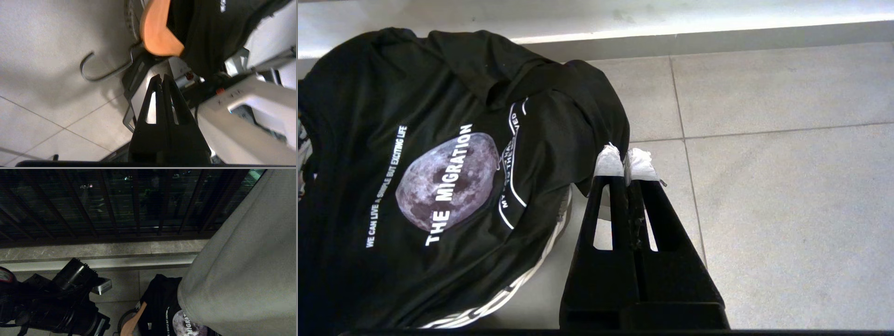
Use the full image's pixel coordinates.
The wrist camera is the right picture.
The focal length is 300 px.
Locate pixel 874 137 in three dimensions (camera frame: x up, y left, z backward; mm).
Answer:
(74, -632, -684)

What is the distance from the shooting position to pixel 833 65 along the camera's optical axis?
741mm

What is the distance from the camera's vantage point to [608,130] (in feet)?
0.95

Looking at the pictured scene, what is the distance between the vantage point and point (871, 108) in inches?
27.77

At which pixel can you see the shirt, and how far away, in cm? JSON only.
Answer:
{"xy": [438, 163], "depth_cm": 35.8}

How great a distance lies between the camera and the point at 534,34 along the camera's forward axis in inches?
26.46

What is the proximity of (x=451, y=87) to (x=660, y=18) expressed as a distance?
486 millimetres

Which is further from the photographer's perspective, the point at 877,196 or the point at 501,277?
the point at 877,196

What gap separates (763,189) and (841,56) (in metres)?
0.42

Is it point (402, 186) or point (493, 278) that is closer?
point (493, 278)

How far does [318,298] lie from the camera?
300 millimetres

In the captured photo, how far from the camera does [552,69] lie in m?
0.31

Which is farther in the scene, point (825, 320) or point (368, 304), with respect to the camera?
point (825, 320)

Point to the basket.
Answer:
[521, 280]

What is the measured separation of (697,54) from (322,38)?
85.2 centimetres

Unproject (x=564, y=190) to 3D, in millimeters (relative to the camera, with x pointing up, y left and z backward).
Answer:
(-17, 29, -260)

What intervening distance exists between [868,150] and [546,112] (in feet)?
2.54

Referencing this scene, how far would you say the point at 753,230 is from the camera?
24.75 inches

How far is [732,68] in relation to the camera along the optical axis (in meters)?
0.75
